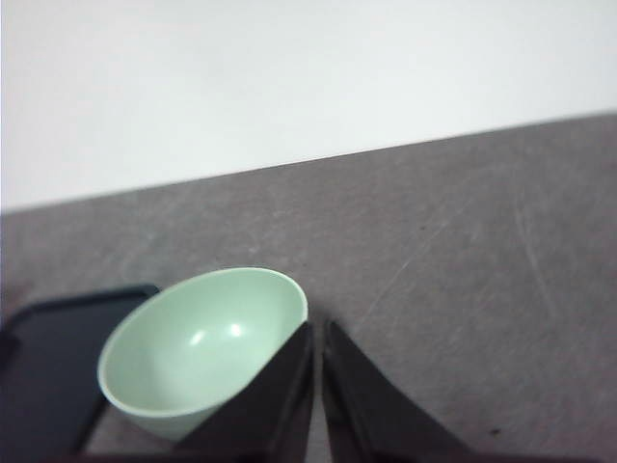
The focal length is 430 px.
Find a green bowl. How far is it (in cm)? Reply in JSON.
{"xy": [196, 342], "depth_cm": 35.3}
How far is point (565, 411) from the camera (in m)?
0.25
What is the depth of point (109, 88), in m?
0.69
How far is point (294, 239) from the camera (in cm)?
49.2
